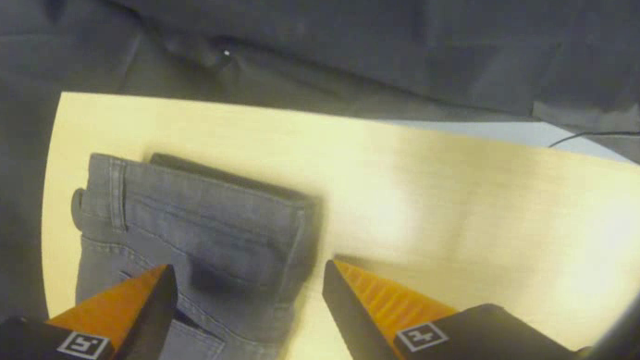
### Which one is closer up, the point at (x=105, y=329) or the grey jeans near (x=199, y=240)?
The point at (x=105, y=329).

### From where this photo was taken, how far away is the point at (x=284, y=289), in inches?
5.7 inches.

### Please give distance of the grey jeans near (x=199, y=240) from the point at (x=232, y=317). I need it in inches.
2.1 inches.

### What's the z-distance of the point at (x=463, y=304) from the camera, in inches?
5.4 inches.

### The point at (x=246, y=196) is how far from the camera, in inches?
5.6 inches.

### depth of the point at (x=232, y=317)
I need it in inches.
5.9 inches.

